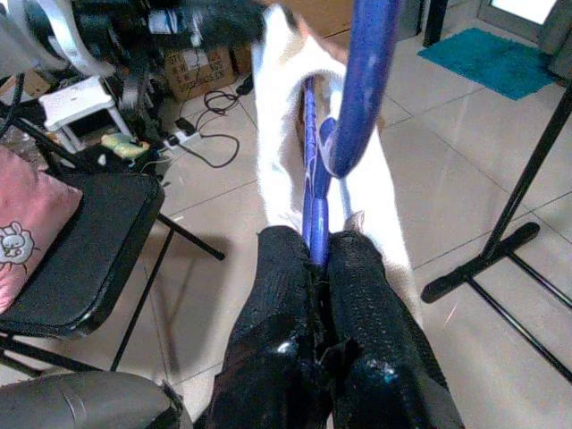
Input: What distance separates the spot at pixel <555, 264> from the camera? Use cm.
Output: Looking through the camera, the spot at pixel <555, 264> is about 90.2cm away.
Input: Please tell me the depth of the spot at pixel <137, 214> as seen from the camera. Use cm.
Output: In camera coordinates, the spot at pixel <137, 214> has a depth of 78.5cm.
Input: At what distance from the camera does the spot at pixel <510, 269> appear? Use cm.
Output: Looking through the camera, the spot at pixel <510, 269> is about 91.5cm away.
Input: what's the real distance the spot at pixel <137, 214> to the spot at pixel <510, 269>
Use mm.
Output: The segment joining the spot at pixel <137, 214> and the spot at pixel <510, 269> has a length of 917mm.
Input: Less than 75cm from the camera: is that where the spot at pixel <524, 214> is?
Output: no
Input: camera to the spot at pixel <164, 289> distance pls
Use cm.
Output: The depth of the spot at pixel <164, 289> is 107.0cm.
